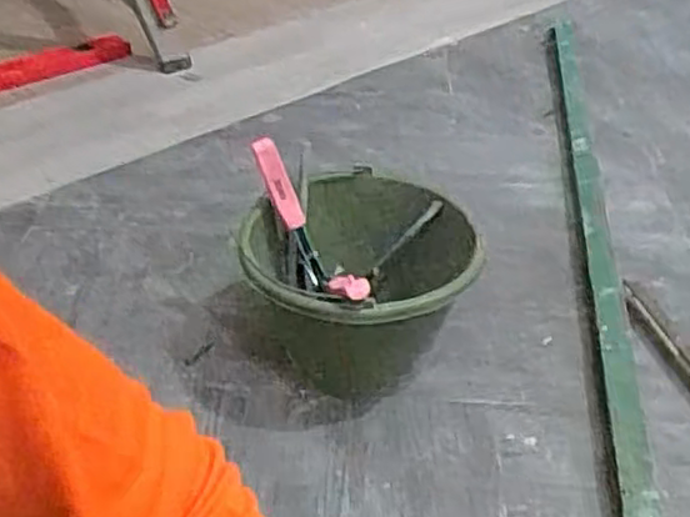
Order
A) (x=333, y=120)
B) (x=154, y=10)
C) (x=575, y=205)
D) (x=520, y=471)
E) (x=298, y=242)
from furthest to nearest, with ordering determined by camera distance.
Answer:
(x=154, y=10) → (x=333, y=120) → (x=575, y=205) → (x=298, y=242) → (x=520, y=471)

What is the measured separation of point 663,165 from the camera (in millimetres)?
1322

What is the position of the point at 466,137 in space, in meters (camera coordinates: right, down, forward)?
(0.207, -0.205, 1.413)

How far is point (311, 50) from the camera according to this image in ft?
5.360

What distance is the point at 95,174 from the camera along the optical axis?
1.297m

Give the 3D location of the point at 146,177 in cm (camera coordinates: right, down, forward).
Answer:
(-30.3, -12.3, 127.3)

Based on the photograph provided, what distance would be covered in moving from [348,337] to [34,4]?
1507 millimetres

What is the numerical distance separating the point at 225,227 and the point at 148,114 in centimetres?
35.3

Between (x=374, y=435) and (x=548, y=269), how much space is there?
38.5 centimetres

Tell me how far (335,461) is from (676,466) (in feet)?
1.132

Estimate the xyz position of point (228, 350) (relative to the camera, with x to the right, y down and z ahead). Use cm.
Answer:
(-13.8, 10.9, 98.1)

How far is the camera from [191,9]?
206.6 centimetres

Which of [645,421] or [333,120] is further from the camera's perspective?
[333,120]

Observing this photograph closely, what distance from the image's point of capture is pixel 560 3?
1914mm

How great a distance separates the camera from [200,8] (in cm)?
205.0

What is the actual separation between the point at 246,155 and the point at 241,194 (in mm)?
120

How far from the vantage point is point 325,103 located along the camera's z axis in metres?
1.526

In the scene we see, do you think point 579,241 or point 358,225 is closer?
point 358,225

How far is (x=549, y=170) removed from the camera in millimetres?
1327

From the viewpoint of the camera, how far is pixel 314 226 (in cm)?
97.1

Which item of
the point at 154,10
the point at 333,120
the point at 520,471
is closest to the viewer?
the point at 520,471

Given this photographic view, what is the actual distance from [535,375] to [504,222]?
0.318m
